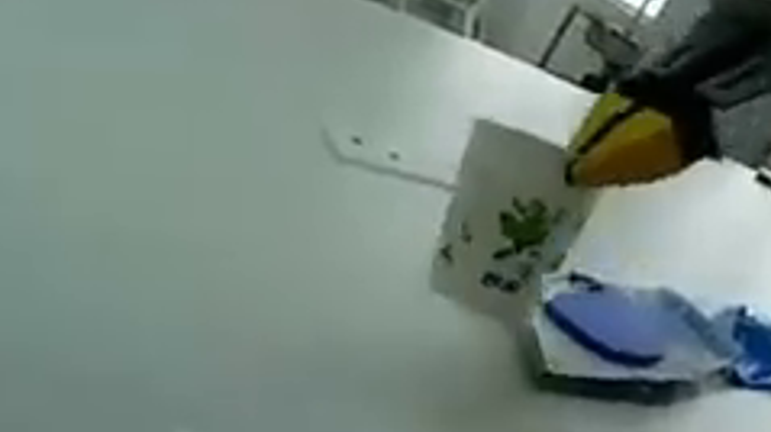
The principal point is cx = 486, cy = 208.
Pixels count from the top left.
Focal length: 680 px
Please state where the paper cup is relative to the camera as three numbers (x, y, z) in mm, using axes x right, y up, z backward.
(11, -16, -298)
